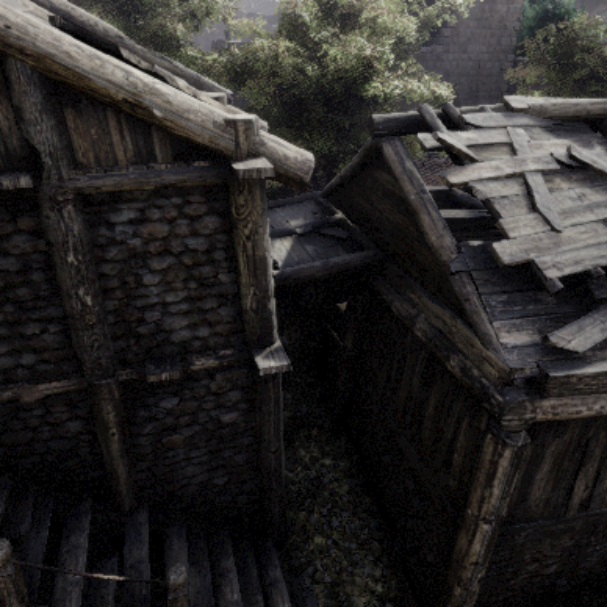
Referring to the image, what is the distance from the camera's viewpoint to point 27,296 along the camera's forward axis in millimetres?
6567

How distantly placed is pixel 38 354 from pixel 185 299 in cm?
215

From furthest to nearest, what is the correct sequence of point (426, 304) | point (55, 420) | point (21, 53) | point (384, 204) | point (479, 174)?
point (384, 204) > point (426, 304) > point (479, 174) > point (55, 420) > point (21, 53)

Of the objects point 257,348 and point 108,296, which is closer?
point 108,296

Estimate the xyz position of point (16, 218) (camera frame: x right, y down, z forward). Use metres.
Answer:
(-3.58, -1.07, 6.10)

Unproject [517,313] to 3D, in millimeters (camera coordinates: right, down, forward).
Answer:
(3278, 135, 7802)

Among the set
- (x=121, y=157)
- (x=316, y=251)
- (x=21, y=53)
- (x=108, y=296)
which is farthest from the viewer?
(x=316, y=251)

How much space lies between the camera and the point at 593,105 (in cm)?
1012

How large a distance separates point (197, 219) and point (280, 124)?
9679mm

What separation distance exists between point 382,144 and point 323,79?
711 cm

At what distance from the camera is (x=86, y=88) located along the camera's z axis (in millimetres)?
5603

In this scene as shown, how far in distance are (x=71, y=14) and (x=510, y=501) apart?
11406mm

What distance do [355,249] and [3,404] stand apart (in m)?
7.56

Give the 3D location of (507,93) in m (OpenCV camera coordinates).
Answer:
(12.94, -13.45, 31.57)

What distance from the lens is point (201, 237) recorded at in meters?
6.93

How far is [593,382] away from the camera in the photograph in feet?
24.5

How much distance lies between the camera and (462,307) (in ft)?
26.3

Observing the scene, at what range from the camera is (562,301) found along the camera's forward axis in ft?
26.6

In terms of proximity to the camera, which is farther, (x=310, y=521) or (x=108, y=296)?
(x=310, y=521)

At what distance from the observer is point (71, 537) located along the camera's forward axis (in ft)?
24.8

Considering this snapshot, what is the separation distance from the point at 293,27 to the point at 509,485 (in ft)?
48.1

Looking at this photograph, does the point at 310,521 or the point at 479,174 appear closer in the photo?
the point at 479,174

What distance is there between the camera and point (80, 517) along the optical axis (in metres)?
7.88
